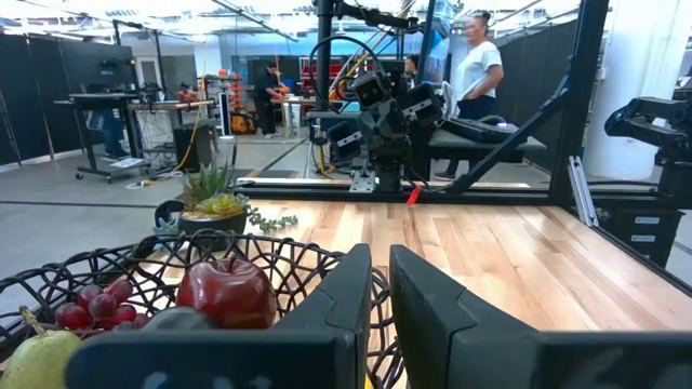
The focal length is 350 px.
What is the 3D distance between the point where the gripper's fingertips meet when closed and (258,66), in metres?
4.341

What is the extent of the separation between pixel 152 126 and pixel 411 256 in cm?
427.7

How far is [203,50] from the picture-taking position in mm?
3982

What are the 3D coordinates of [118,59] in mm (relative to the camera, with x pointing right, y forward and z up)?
(-2374, 3570, 1423)

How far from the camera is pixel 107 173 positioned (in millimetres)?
3090

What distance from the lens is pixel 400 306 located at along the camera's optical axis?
8.6 cm

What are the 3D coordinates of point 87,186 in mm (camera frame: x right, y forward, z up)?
(-2191, 2901, 96)

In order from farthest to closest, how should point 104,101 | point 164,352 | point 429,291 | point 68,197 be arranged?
1. point 104,101
2. point 68,197
3. point 429,291
4. point 164,352

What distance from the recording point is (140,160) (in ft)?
11.180

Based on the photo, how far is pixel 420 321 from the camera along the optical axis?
0.073m

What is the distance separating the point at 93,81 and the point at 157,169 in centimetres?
131.1

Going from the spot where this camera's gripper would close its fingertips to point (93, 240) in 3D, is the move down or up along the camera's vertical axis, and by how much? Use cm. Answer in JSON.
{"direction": "down", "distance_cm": 23.5}

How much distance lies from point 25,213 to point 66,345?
3.052m

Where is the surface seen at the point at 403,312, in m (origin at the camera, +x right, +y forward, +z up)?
(0.013, 0.084, -0.028)

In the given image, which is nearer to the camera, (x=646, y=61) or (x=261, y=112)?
(x=646, y=61)

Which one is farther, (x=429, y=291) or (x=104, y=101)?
(x=104, y=101)

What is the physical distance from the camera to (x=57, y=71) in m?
3.567

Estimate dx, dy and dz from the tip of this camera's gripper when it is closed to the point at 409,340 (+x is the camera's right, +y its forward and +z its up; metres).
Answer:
(0.004, -0.030, -0.014)

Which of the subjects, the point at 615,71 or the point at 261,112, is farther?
the point at 261,112

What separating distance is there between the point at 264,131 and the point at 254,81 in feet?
1.900

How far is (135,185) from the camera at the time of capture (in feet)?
9.556

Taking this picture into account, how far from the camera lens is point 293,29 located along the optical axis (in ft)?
13.046

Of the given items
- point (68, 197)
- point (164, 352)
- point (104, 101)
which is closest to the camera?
point (164, 352)

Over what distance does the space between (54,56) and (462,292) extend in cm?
482.6

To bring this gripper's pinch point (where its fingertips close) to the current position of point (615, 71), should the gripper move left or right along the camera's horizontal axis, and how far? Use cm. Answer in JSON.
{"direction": "right", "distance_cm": 230.9}

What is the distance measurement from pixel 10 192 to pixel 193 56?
219.4 cm

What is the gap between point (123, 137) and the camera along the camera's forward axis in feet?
11.955
